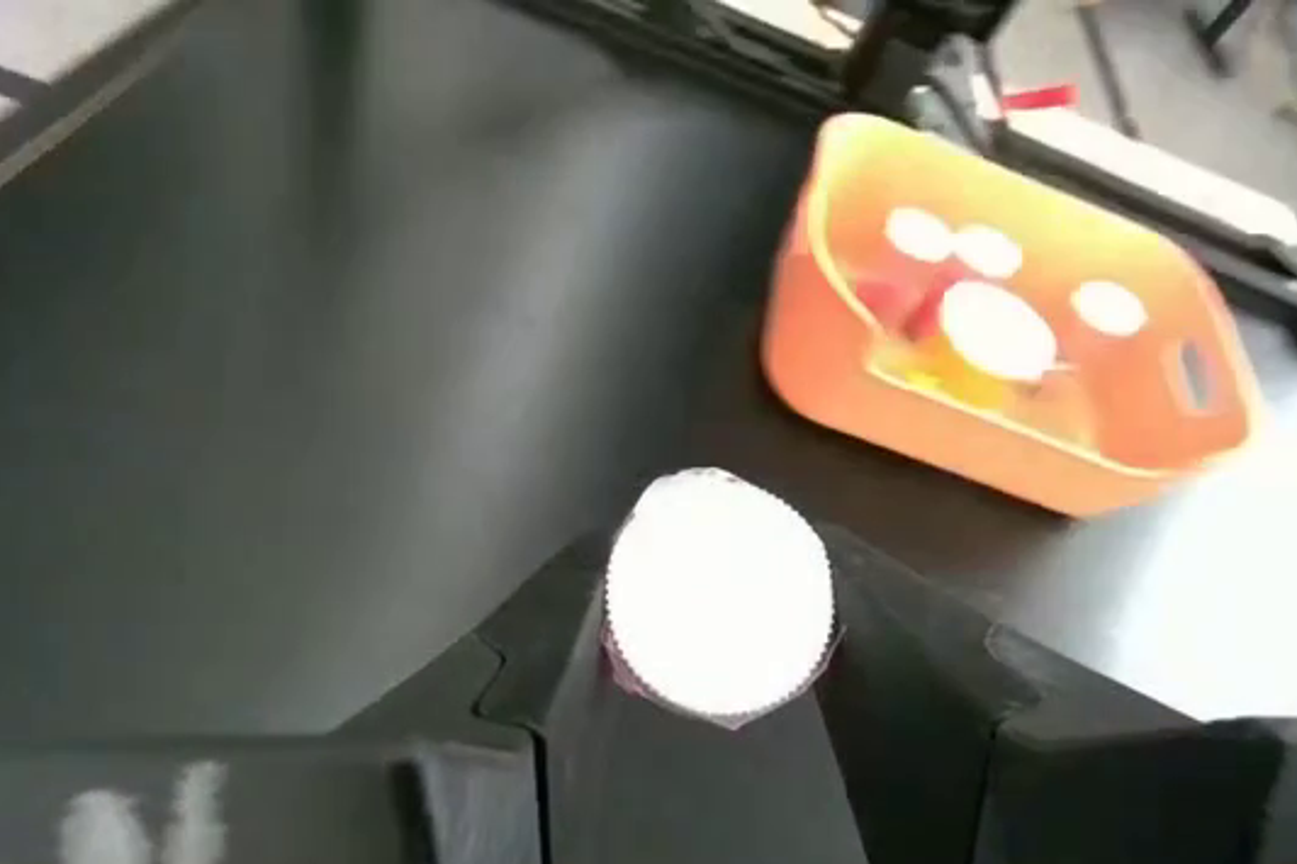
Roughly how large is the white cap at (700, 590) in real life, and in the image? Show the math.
Actual size ≈ 2.5 cm
Edge pixels: (613, 546), (826, 653)
Apparent size = √((826 - 613)² + (653 - 546)²) = 238 px
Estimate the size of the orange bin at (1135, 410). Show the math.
Actual size ≈ 19.8 cm
Edge pixels: (783, 246), (1254, 419)
Apparent size = √((1254 - 783)² + (419 - 246)²) = 502 px
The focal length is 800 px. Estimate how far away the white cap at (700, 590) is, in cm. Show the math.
Distance = focal length · actual size / apparent size = 800 · 2.5 / 238 = 8.4 cm
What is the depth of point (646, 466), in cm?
30.7
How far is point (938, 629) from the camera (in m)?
0.073
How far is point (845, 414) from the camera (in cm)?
32.8
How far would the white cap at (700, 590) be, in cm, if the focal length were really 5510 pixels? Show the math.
Distance = focal length · actual size / apparent size = 5510 · 2.5 / 238 = 57.9 cm
